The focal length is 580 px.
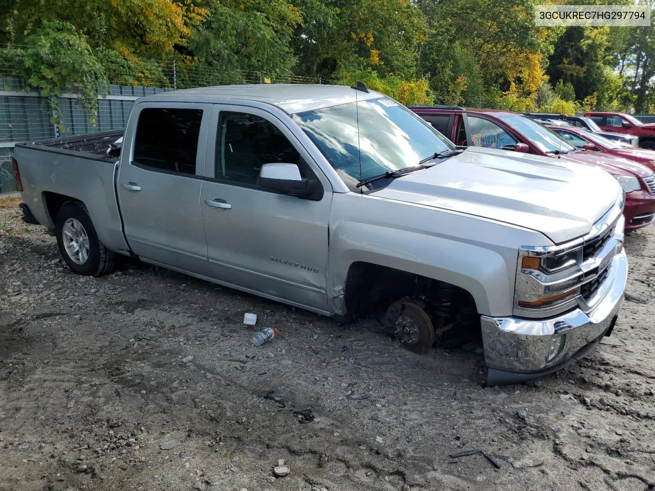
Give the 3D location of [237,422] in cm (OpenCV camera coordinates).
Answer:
(-55, 108, 353)

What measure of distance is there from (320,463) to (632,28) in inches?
2281

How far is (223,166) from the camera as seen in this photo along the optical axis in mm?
4727

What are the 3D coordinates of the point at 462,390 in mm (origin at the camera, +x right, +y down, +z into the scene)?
(900, 964, 3836)

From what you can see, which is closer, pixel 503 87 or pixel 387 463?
pixel 387 463

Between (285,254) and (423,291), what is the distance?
107 cm

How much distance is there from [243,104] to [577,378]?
10.5 ft

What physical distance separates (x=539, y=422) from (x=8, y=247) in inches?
256

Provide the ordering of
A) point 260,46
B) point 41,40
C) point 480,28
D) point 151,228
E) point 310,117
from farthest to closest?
point 480,28 → point 260,46 → point 41,40 → point 151,228 → point 310,117

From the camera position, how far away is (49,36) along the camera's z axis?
10.3m

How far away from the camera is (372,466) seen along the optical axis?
3.12 m

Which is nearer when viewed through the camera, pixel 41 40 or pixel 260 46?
pixel 41 40

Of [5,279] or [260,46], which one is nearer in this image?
[5,279]

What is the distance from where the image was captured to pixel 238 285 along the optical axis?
16.0 feet

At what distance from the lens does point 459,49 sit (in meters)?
27.7

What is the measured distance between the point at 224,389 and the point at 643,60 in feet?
199

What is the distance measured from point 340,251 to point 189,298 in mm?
2123

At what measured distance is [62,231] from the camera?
6.29m

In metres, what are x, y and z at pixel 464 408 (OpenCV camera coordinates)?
(0.86, 1.03, 3.63)

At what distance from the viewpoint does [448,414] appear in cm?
358

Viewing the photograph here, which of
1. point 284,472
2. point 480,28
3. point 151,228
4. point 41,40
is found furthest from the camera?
point 480,28

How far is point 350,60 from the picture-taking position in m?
20.8

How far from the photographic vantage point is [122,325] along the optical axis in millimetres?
5008
